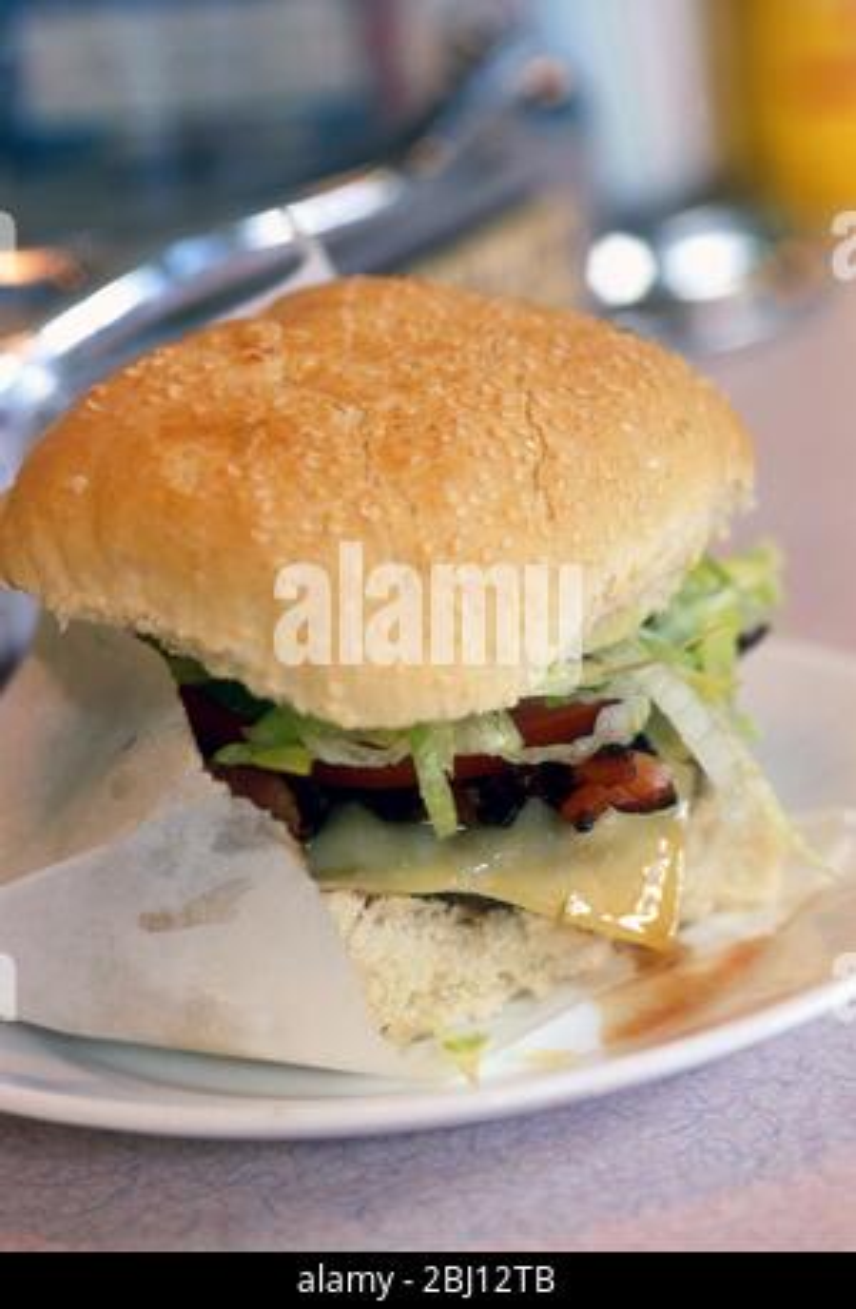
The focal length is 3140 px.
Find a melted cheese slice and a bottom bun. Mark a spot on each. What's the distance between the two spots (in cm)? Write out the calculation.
Melted cheese slice: at (523, 868), depth ≈ 48.3 cm
Bottom bun: at (520, 945), depth ≈ 48.6 cm
Difference across the image ≈ 1.2 cm
Depth difference = 48.6 - 48.3 = 0.3 cm
Total distance = √(difference across the image² + depth difference²) = √(1.2² + 0.3²) = 1.2 cm
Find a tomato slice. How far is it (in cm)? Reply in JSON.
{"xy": [475, 768], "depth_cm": 48.0}
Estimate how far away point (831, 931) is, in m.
0.486
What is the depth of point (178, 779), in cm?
45.6
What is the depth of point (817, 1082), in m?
0.462
